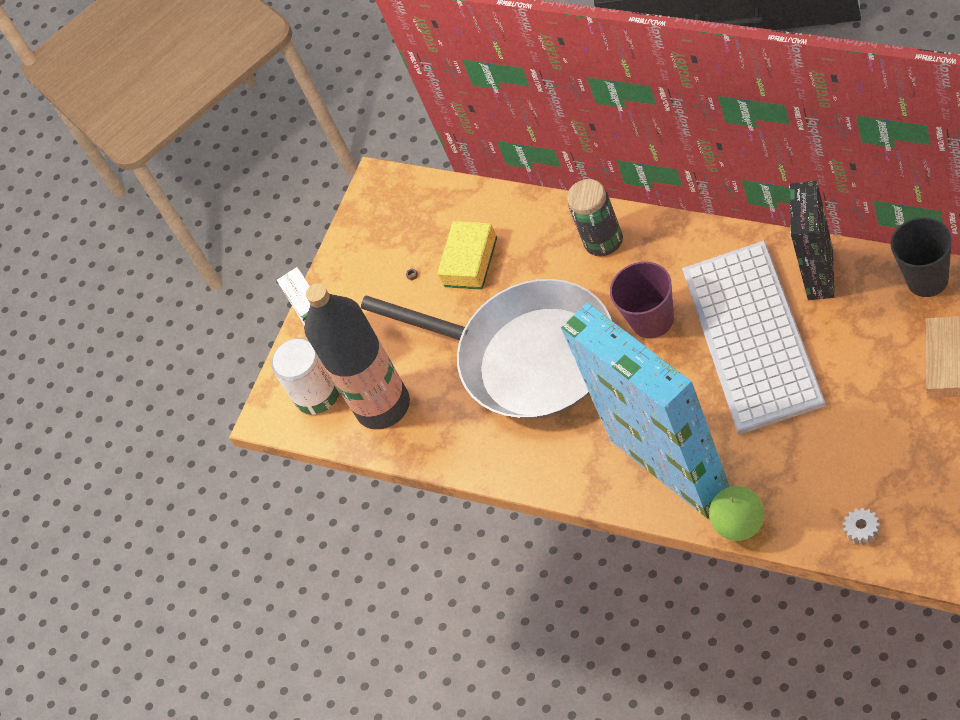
> Measure the spot at 773,420 to the spot at 500,301, straight line. In feet, please. Just the number.
1.5
> Measure the can at 304,377 to the box at 647,408, straight line. In feet, please. Just the number.
2.0
> Measure the gear at 859,520 to the bottle at 355,359, straight line. In feet, please. Just the number.
2.4
> Measure the spot at 483,127 to the spot at 674,223, straight line. In feet, please. Just the number.
1.8
> Measure the spot at 698,484 to the spot at 315,293, straight line. In feet, please. Just the number.
1.9
> So how far away from us is the spot at 476,126 in this picture in feet? Just the number.
12.5
